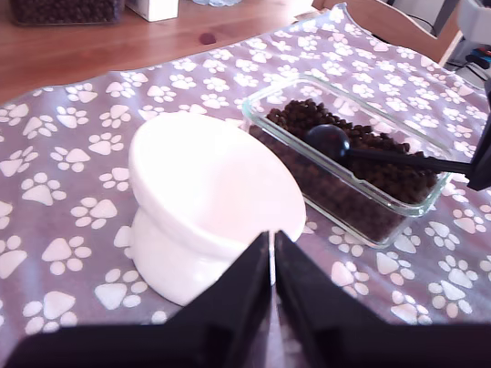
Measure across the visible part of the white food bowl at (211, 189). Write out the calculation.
Actual span ~ 12.3 cm
Opposite edges: (132, 233), (270, 152)
Span in pixels = sqrt((270 - 132)**2 + (233 - 152)**2) = 160 px
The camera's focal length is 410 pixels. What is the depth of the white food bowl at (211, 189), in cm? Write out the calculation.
Depth = focal length * actual span / span in pixels = 410 * 12.3 / 160 = 31.5 cm
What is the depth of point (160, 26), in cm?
61.8
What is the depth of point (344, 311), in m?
0.08
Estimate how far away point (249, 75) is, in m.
0.55
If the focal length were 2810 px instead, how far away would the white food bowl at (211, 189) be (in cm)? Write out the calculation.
Depth = focal length * actual span / span in pixels = 2810 * 12.3 / 160 = 216.0 cm
